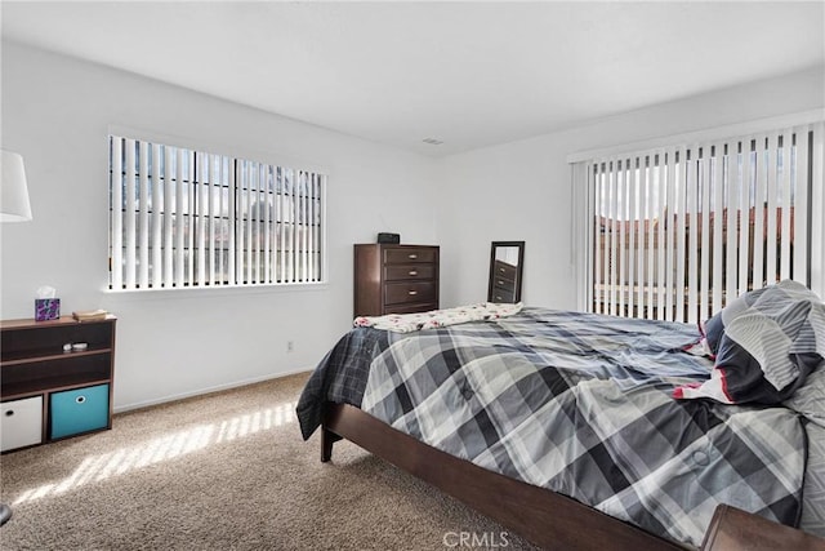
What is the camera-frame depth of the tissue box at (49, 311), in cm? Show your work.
Edges: (34, 309), (60, 309)
Actual span across the line of sight ≈ 16.3 cm
Span in pixels = 60 - 34 = 26 px
Focal length ≈ 420 px
Distance = focal length * actual span / span in pixels = 420 * 16.3 / 26 = 263.3 cm
